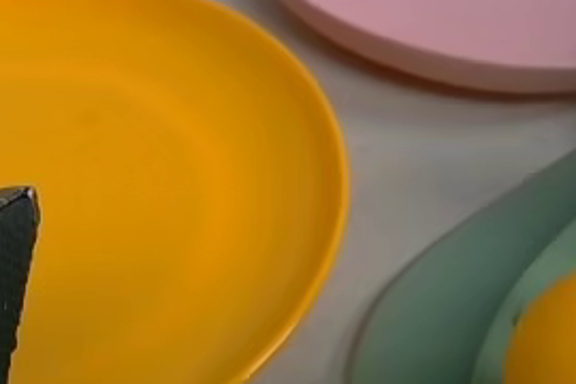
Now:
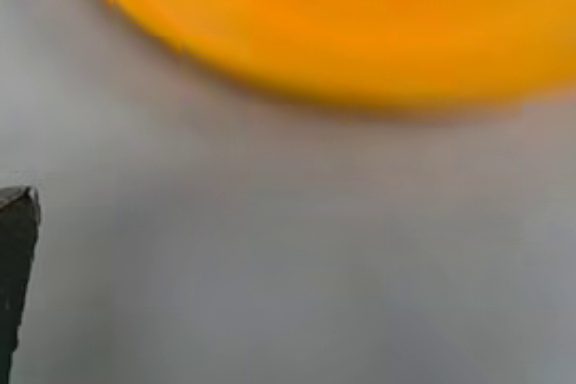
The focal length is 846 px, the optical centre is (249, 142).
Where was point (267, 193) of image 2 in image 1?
out of view
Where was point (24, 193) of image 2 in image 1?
on the gripper
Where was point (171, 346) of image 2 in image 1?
out of view
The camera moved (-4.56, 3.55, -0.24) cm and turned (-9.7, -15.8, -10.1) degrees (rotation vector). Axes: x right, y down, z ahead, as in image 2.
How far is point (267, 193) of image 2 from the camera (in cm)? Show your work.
In image 1: out of view, so can't triangulate
Depth by eye ≈ 18.5 cm
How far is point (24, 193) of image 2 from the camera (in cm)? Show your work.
In image 1: it moves with the camera, so can't triangulate
Depth by eye ≈ 9.9 cm
